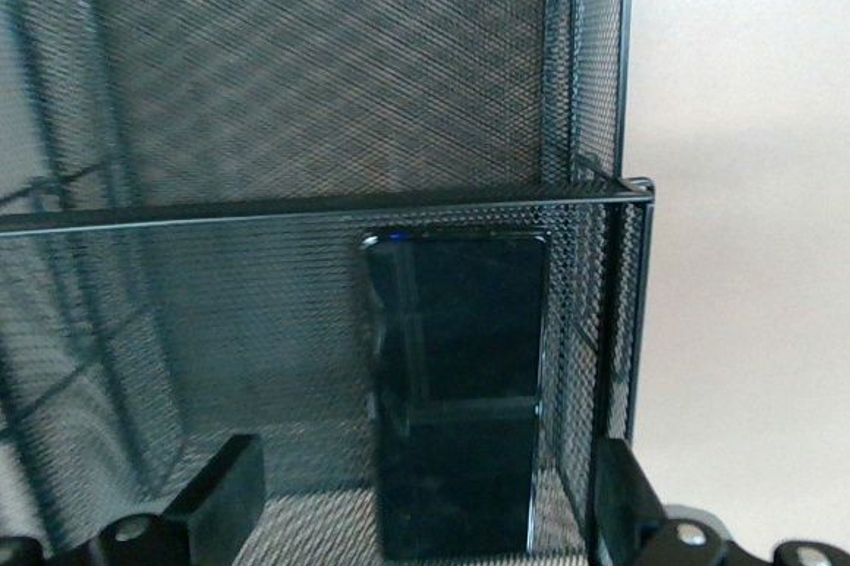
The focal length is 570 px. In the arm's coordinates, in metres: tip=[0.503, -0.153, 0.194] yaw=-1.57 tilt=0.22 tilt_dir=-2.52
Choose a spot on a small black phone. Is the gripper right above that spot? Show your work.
Small black phone: pixel (457, 298)
Spot straight below the gripper: (422, 349)
Gap right in the image ≈ 0.014 m
Gap up in the image ≈ 0.021 m
Image right, in the arm's axes = (cos(yaw), sin(yaw)) = (cos(-1.57), sin(-1.57)) = (0.001, -1.000)
Image up, in the arm's axes = (-sin(yaw), cos(yaw)) = (1.000, 0.001)
Move = gap right * image right + gap up * image up = 0.014 * (0.001, -1.000) + 0.021 * (1.000, 0.001) = (0.021, -0.014) m
Target = tip + move = (0.503, -0.153) + (0.021, -0.014) = (0.524, -0.167) m
Length of the move = sqrt(0.021^2 + (-0.014)^2) = 0.025 m
Lined up (within 0.02 m)? 0.025 >= 0.02, so no
